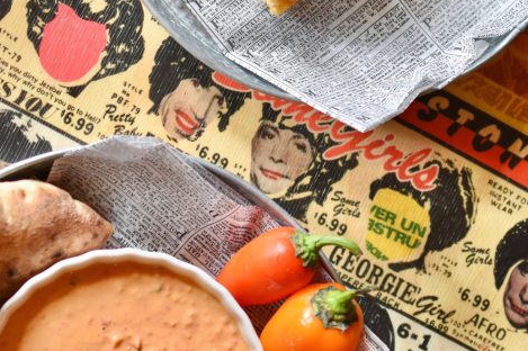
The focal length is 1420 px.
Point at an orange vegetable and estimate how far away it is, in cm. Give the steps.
Pixel: (276, 264)
Opposite edges: (224, 286), (352, 241)
Span in pixels = √((352 − 224)² + (286 − 241)²) = 136 px
Physical span ≈ 6.1 cm
Distance from the camera = focal length × physical span ÷ span in pixels = 1420 × 6.1 ÷ 136 = 63.7 cm
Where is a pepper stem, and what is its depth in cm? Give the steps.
Pixel: (315, 245)
Opposite edges: (294, 246), (357, 245)
Span in pixels = √((357 − 294)² + (246 − 245)²) = 63 px
Physical span ≈ 2.8 cm
Distance from the camera = focal length × physical span ÷ span in pixels = 1420 × 2.8 ÷ 63 = 63.1 cm
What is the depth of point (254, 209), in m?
0.656
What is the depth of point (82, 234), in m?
0.629
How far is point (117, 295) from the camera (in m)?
0.620
